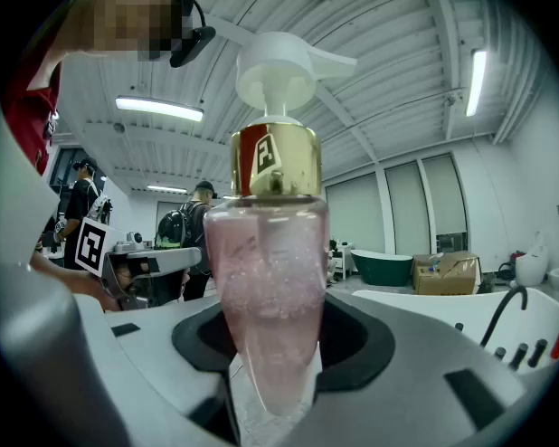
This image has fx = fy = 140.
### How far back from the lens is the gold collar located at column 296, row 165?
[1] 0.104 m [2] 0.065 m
2

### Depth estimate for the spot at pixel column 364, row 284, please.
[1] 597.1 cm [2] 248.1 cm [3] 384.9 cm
2

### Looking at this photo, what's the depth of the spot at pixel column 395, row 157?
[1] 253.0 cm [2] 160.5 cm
1

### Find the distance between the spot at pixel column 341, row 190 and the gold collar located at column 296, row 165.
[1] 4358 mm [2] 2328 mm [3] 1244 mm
1

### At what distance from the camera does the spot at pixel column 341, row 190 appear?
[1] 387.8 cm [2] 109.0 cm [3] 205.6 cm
1

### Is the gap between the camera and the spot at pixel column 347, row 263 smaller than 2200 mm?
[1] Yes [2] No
2

